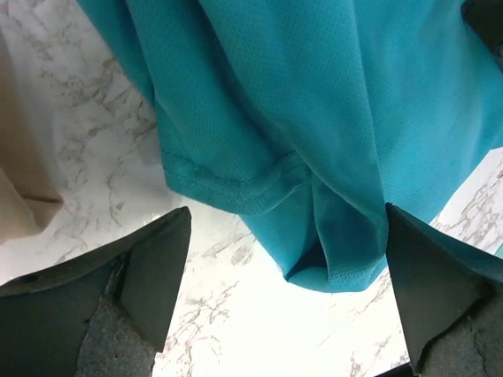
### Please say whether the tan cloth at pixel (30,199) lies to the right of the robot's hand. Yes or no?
no

